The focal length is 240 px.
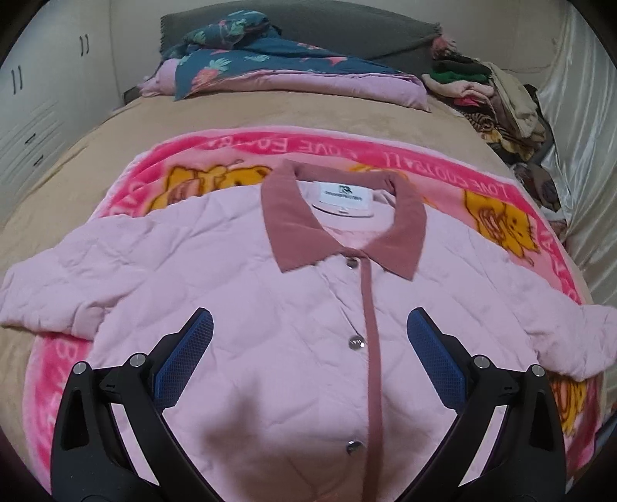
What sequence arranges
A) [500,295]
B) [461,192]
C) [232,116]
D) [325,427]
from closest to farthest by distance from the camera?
[325,427] → [500,295] → [461,192] → [232,116]

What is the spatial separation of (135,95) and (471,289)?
2.282 m

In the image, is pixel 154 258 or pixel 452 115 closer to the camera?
pixel 154 258

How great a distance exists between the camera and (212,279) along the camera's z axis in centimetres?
23.1

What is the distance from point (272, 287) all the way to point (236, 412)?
0.127 m

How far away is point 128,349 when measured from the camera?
0.162 metres

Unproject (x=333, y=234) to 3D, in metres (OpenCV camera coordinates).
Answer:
(0.031, -0.013, 0.290)

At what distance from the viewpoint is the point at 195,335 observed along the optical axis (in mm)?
88

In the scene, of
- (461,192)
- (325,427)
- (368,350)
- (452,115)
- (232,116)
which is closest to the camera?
(325,427)

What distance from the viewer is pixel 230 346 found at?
189mm

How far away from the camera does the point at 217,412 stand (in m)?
0.147

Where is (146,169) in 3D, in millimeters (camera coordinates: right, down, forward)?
(-321, -152, 374)

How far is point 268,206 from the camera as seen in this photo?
294mm

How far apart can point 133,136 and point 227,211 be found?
0.655 meters

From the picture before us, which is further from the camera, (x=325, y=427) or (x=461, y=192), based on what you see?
(x=461, y=192)

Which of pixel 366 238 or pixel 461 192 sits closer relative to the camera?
pixel 366 238

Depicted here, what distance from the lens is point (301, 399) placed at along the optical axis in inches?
6.50

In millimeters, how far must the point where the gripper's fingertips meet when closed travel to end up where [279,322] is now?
93

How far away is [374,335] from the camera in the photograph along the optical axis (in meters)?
0.208

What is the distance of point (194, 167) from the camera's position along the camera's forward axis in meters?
0.399

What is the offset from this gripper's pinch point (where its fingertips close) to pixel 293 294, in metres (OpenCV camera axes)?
(-0.014, 0.014, 0.102)

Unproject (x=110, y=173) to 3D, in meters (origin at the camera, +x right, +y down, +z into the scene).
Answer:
(-0.507, -0.184, 0.431)

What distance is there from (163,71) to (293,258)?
4.535ft

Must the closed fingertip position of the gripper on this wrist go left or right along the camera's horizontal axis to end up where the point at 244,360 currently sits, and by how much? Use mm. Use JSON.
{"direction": "left", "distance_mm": 55}

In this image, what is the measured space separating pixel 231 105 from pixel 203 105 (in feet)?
0.466

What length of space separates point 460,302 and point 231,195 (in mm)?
328

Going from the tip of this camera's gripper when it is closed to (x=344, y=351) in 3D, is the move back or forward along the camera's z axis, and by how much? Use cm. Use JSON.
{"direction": "forward", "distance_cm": 6.7}
